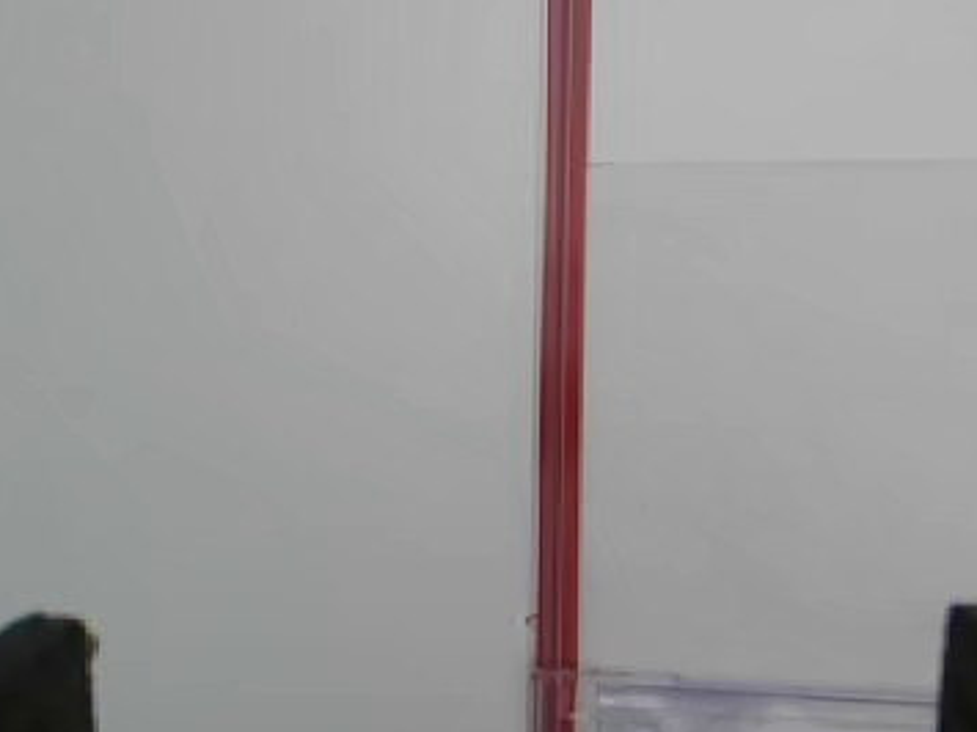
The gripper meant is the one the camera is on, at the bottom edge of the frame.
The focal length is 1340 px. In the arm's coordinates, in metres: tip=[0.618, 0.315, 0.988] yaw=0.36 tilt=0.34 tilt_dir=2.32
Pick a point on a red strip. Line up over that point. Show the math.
Red strip: pixel (568, 480)
Spot straight below the gripper: (619, 457)
Gap right in the picture ≈ -0.013 m
Gap up in the picture ≈ -0.006 m
Picture right, in the arm's axes = (cos(yaw), sin(yaw)) = (cos(0.36), sin(0.36)) = (0.936, 0.352)
Picture up, in the arm's axes = (-sin(yaw), cos(yaw)) = (-0.352, 0.936)
Move = gap right × picture right + gap up × picture up = -0.013 × (0.936, 0.352) + (-0.006) × (-0.352, 0.936) = (-0.010, -0.010) m
Goal = tip + move = (0.618, 0.315) + (-0.010, -0.010) = (0.608, 0.305) m
Length of the move = √((-0.010)² + (-0.010)²) = 0.014 m
Lined up already (within 0.02 m)? 0.014 < 0.02, so yes
